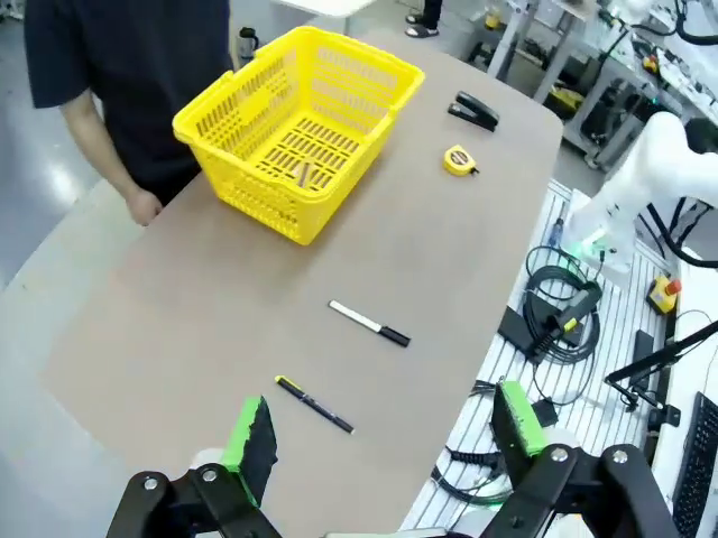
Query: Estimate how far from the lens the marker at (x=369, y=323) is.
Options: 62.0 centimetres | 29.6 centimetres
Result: 62.0 centimetres
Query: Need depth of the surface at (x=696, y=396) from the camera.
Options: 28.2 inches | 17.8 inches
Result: 28.2 inches
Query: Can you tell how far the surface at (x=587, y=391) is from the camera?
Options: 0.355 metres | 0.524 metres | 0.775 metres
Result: 0.775 metres
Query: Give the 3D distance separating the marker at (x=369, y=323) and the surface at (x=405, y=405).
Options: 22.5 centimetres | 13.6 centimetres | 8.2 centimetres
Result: 13.6 centimetres
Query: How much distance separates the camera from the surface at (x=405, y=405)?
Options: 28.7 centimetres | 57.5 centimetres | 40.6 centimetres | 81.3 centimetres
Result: 57.5 centimetres
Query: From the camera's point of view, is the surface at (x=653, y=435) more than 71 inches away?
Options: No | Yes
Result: No
